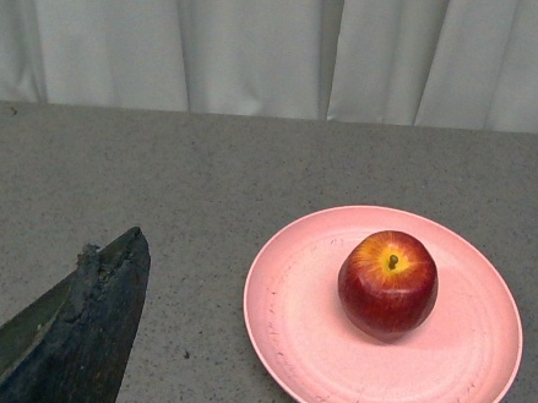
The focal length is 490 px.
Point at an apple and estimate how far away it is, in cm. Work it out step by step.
Location: (389, 276)
Edge pixels: (351, 322), (426, 247)
Span in the image = sqrt((426 - 351)**2 + (322 - 247)**2) = 106 px
Real span ~ 8.3 cm
Depth = focal length * real span / span in the image = 490 * 8.3 / 106 = 38.4 cm
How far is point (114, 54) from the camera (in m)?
0.67
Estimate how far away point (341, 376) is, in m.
0.37
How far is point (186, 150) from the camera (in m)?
0.63
